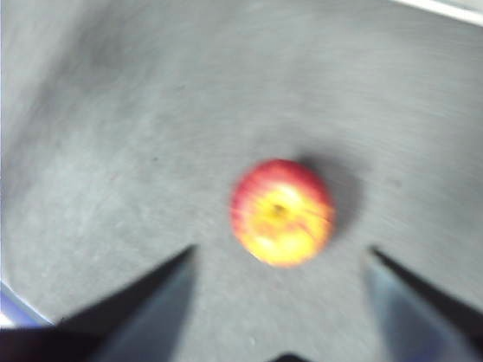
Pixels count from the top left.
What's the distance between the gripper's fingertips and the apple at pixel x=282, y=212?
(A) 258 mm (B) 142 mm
B
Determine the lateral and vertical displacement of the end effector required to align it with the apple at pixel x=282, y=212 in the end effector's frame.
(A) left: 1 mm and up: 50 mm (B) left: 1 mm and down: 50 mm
B
